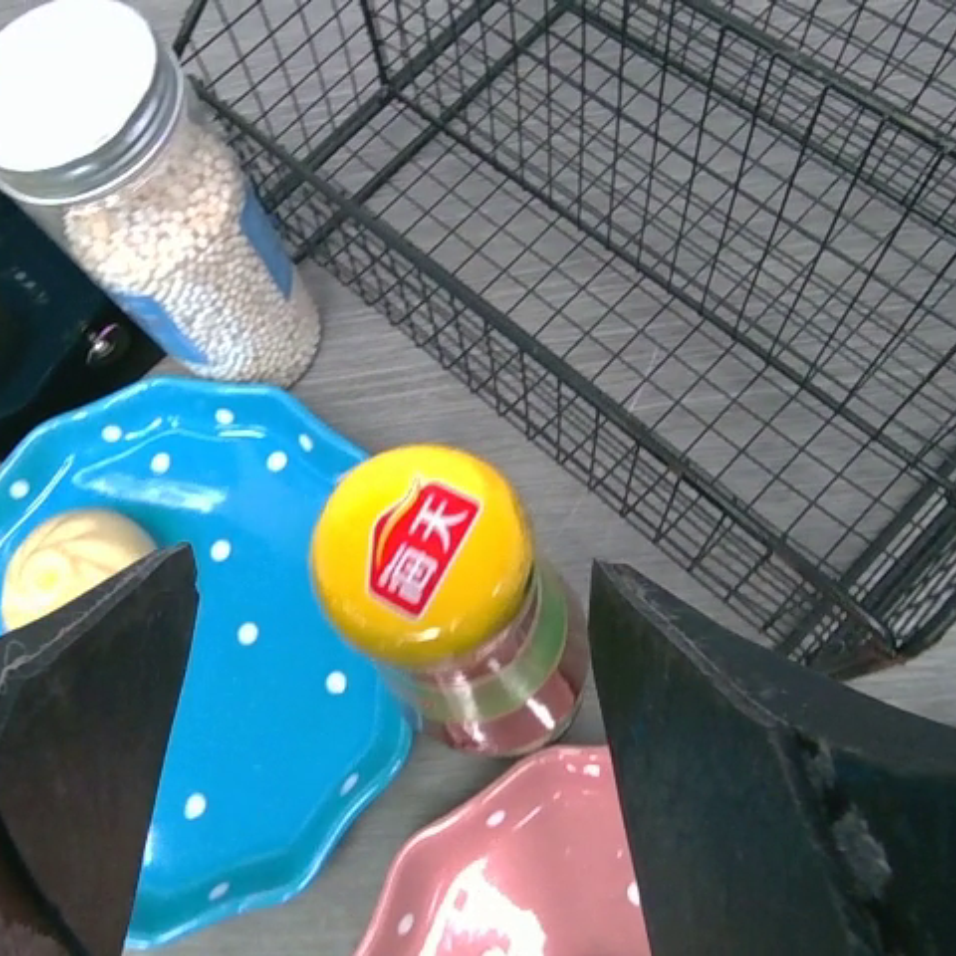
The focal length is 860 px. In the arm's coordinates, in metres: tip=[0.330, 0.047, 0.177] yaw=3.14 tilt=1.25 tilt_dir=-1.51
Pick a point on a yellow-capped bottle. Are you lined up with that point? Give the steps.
Yellow-capped bottle: pixel (421, 554)
Spot straight below the gripper: (387, 577)
Gap right in the picture ≈ 0.011 m
Gap up in the picture ≈ -0.005 m (measured in the arm's xy plane; from this camera angle, the point appears above the landing spot)
Picture right, in the arm's axes = (cos(yaw), sin(yaw)) = (cos(3.14), sin(3.14)) = (-1.000, 0.002)
Picture up, in the arm's axes = (-sin(yaw), cos(yaw)) = (-0.002, -1.000)
Move = gap right × picture right + gap up × picture up = 0.011 × (-1.000, 0.002) + (-0.005) × (-0.002, -1.000) = (-0.011, 0.005) m
Target = tip + move = (0.330, 0.047) + (-0.011, 0.005) = (0.319, 0.052) m
Length of the move = √((-0.011)² + 0.005²) = 0.012 m
Lined up (within 0.02 m)? 0.012 < 0.02, so yes
